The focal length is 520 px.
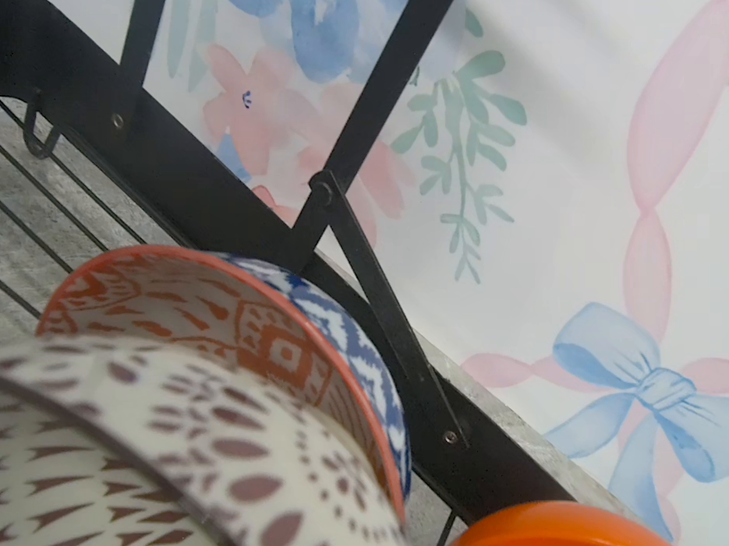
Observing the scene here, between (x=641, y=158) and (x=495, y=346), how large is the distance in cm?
13.7

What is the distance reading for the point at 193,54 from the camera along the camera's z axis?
1.123 feet

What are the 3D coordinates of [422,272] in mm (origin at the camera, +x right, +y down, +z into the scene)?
(39, 1, 336)

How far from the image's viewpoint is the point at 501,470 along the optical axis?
21.3 cm

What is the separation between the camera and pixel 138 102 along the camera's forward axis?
0.761 ft

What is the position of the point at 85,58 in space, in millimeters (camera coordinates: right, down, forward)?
(-114, -83, 239)

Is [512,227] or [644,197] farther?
[512,227]

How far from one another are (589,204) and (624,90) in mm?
57

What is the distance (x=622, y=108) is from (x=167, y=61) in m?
0.272

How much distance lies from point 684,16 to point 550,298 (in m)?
0.151

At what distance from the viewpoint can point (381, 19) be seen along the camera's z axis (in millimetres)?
291

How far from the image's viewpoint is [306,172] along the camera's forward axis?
341 mm

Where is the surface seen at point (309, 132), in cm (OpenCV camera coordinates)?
(-3.1, -7.9, 33.1)

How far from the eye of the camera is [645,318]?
0.954 feet

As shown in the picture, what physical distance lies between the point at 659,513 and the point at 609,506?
0.046m

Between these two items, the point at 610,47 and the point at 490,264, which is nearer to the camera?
the point at 610,47

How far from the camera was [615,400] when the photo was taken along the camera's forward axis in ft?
1.035

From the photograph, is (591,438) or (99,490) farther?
(591,438)

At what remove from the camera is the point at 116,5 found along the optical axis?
35.1 cm

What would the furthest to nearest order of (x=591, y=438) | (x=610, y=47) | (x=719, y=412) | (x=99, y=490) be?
(x=591, y=438), (x=719, y=412), (x=610, y=47), (x=99, y=490)

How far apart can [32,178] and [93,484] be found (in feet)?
0.623

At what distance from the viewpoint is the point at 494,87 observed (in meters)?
0.281

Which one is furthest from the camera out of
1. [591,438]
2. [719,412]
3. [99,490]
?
[591,438]
